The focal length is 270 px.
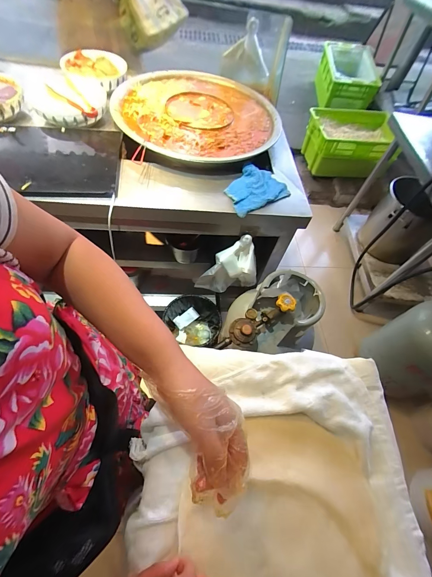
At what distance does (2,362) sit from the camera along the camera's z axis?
0.18 metres

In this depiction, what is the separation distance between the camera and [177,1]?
43.45 inches

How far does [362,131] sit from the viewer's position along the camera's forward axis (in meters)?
2.13

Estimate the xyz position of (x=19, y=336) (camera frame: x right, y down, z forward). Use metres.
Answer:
(-0.140, 0.034, 0.194)

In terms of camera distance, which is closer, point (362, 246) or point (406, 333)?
point (406, 333)

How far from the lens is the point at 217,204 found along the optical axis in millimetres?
783

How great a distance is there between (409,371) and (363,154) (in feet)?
5.34

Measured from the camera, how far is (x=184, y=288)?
4.418 feet

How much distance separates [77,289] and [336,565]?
1.477ft

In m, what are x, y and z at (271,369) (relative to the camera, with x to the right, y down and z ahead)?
(0.087, 0.126, 0.425)

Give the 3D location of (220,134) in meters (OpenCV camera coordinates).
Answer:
(0.017, -0.513, 0.910)

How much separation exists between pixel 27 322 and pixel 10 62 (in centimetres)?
138.1

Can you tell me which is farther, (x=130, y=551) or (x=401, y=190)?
(x=401, y=190)

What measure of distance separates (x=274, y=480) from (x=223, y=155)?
2.775 feet

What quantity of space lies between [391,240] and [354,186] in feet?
2.23

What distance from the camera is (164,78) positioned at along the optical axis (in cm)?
109.9

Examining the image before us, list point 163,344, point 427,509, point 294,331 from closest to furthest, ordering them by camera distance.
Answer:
point 163,344 → point 294,331 → point 427,509

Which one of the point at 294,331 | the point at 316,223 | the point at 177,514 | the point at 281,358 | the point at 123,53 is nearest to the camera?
the point at 177,514

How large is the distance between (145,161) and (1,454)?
84.0 centimetres

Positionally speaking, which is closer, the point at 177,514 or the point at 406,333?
the point at 177,514

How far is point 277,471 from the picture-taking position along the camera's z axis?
1.189ft

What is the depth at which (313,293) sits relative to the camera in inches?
33.48

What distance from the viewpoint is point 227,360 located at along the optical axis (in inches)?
16.94
